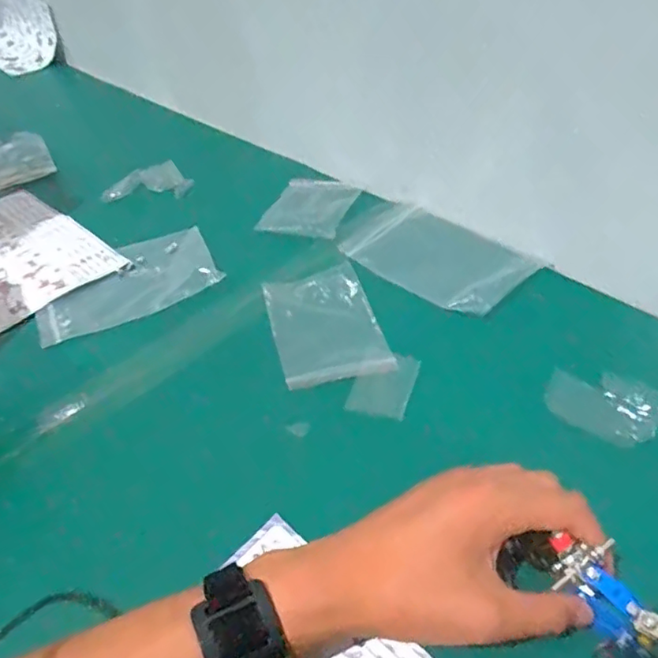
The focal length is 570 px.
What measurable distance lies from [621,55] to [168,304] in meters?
0.433

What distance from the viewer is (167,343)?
19.15 inches

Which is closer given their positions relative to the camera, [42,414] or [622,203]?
[42,414]

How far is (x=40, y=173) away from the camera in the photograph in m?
0.725

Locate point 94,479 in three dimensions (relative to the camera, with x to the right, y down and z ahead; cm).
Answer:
(-16.8, 10.8, 40.8)

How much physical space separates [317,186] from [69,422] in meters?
0.387

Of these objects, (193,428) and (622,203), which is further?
(622,203)

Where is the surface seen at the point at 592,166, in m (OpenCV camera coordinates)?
(0.233, -0.143, 0.503)

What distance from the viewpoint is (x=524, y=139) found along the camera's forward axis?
1.687 ft

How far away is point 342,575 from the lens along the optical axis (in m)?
0.280

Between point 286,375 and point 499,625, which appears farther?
point 286,375

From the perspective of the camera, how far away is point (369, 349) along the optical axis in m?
0.467

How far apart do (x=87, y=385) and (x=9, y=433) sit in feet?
0.209

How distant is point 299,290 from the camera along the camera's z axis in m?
0.531

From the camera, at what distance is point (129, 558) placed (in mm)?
388

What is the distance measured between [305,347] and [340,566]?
0.728 feet

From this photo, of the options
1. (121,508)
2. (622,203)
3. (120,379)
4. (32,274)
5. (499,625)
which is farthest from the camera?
(32,274)

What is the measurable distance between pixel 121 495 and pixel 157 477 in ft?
0.088

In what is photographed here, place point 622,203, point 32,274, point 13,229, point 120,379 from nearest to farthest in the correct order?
1. point 120,379
2. point 622,203
3. point 32,274
4. point 13,229

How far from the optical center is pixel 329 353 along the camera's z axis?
47.1 cm

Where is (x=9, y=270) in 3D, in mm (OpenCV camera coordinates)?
(-320, -59, 569)

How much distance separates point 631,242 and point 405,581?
0.396 meters

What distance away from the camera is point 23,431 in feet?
1.384
